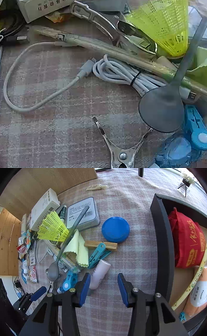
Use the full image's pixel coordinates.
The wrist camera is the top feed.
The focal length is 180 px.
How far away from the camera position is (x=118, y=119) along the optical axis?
0.155 m

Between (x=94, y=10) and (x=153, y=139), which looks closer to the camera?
(x=153, y=139)

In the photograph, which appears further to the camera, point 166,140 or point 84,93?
point 84,93

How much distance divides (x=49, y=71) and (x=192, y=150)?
0.492 feet

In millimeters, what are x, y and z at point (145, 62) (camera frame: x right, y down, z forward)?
(36, -20, 156)

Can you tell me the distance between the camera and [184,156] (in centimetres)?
12.3

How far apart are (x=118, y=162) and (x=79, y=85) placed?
79mm

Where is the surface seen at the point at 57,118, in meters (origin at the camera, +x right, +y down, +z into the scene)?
(-0.040, 0.028, 0.152)

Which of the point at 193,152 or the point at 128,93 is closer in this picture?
the point at 193,152

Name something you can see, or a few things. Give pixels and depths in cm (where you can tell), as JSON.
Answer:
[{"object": "yellow shuttlecock", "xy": [167, 23], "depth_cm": 14.6}, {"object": "white cable", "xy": [129, 76]}, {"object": "grey spoon", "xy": [167, 103], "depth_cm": 13.0}]

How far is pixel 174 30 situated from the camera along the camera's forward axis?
0.150m

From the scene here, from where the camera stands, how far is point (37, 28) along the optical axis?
0.625ft

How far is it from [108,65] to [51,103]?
59 millimetres

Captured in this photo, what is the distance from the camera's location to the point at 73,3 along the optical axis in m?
0.184

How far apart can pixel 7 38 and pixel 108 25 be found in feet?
0.367

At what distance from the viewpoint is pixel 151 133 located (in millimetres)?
150

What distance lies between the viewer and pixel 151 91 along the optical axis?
13.7 centimetres

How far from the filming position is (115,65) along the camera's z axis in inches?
6.32
